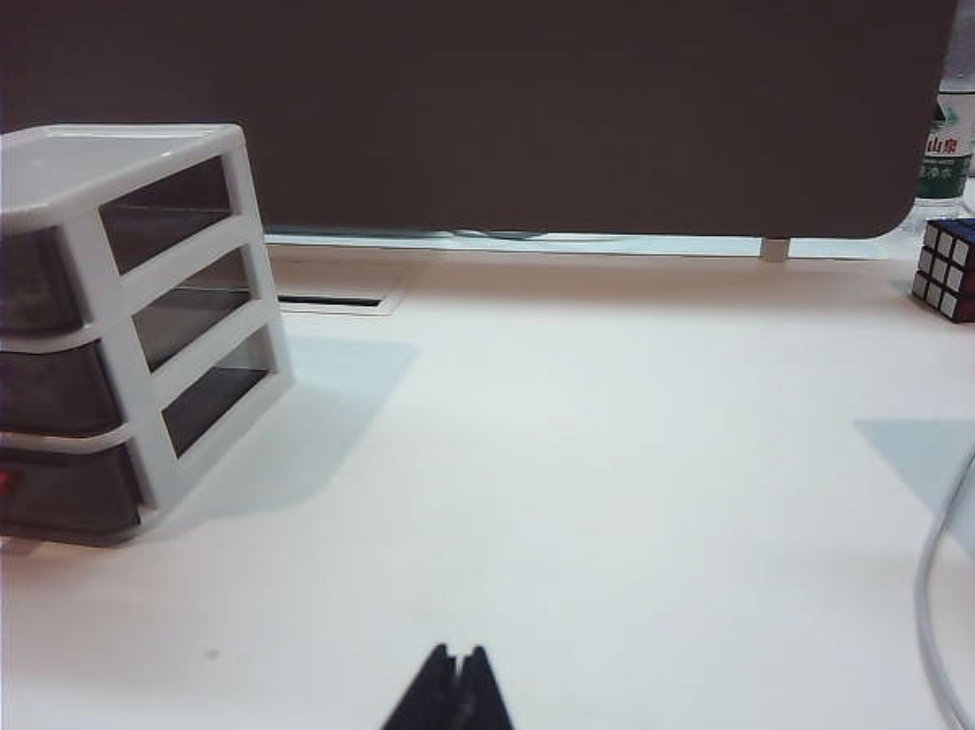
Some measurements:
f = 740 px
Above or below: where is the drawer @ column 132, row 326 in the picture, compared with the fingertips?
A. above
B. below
A. above
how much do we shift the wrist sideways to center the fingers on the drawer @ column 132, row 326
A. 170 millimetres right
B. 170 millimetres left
B. 170 millimetres left
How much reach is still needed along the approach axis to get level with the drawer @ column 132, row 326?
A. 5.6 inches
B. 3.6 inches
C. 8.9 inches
C. 8.9 inches
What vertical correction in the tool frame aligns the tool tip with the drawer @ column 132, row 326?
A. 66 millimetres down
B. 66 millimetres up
A. 66 millimetres down
